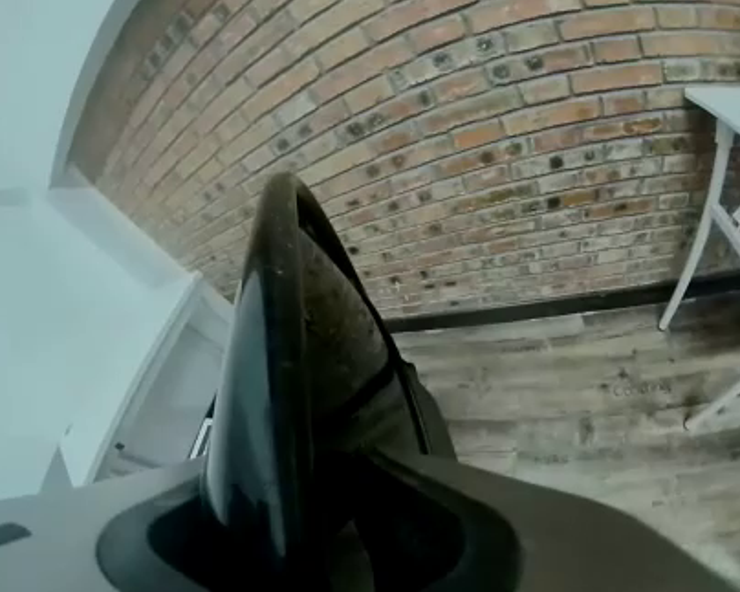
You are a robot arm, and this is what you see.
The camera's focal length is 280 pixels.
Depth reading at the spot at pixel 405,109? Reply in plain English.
Estimated at 56.5 cm.

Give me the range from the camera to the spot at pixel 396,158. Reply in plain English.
Roughly 66.1 cm from the viewpoint.

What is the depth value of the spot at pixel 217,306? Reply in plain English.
About 90.6 cm from the camera.

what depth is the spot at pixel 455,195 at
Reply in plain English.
The depth is 71.3 cm.

